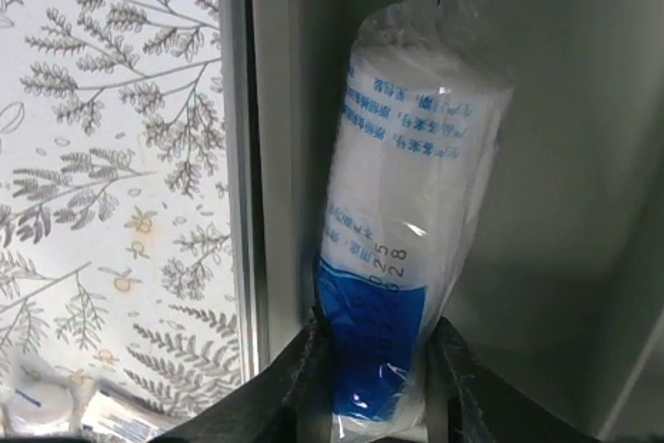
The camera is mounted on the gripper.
Right now, the blue label is 22 mm from the gripper tips.
